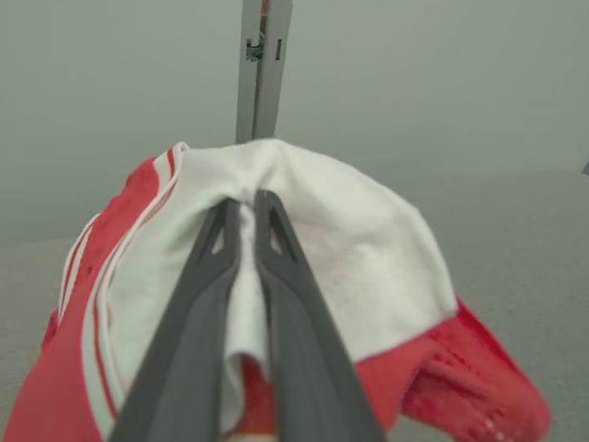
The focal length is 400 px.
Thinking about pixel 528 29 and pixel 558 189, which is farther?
pixel 528 29

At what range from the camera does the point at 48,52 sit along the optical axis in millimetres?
509

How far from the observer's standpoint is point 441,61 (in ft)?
2.675

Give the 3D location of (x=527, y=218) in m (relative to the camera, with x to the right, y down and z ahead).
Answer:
(0.312, -0.005, 0.586)

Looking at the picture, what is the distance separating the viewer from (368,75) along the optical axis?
0.769 m

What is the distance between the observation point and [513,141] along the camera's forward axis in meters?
1.068

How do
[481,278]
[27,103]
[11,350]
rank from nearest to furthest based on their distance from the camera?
[11,350], [481,278], [27,103]

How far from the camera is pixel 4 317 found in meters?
0.328

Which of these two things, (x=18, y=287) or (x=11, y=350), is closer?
(x=11, y=350)

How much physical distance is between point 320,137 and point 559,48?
576mm

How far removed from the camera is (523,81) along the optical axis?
3.095 ft

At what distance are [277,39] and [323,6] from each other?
9.2cm

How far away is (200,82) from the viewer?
638 millimetres

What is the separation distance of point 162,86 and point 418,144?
59.5cm

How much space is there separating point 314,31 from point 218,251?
26.27 inches

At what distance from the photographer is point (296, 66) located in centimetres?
69.5

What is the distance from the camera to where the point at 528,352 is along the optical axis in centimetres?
40.4

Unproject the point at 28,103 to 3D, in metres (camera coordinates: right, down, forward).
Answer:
(-0.407, -0.178, 0.542)

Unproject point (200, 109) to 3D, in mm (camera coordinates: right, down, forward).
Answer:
(-163, -196, 671)

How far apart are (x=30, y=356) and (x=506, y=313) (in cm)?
44.3

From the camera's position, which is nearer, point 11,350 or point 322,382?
point 322,382

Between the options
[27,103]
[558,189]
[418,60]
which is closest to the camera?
[27,103]

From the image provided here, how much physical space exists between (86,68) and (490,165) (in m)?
0.969
